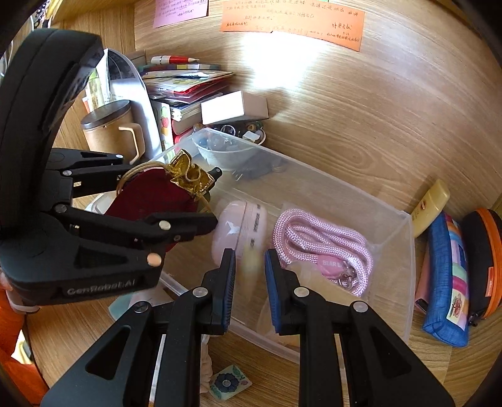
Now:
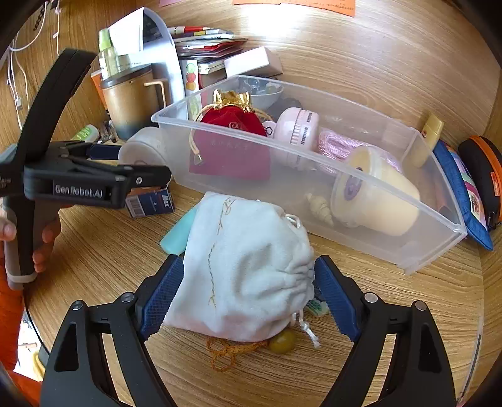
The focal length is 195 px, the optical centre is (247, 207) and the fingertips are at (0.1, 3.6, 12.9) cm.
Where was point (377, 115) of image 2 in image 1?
[360, 196]
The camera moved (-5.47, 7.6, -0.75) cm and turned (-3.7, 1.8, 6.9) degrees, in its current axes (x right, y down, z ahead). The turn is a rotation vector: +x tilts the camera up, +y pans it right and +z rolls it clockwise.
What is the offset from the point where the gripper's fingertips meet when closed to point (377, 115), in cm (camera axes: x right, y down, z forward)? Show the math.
Match in image 1: (360, 196)
Lens distortion: too large to triangulate
Depth by eye ~ 17.8 cm
Right of the camera ~ 15.9 cm
Down from the camera ~ -11.2 cm
Offset = (right, down, depth) - fingertips = (15.9, -11.2, 17.8) - (0.1, 3.6, 12.9) = (15.8, -14.8, 4.9) cm
Between the fingers? no
